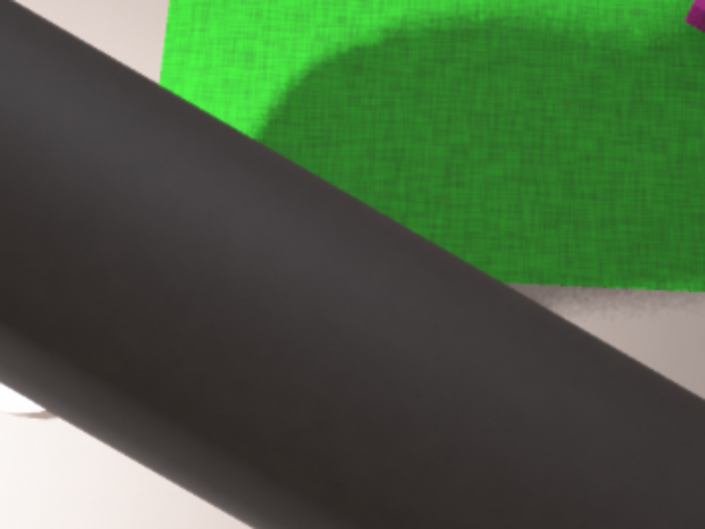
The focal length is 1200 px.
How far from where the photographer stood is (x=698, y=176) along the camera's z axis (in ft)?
2.63

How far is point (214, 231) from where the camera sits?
24.2 centimetres

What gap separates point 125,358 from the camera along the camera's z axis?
0.793 feet

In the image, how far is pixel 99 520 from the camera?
76.6 cm

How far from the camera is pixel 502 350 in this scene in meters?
0.25

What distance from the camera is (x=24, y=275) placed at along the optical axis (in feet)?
0.79
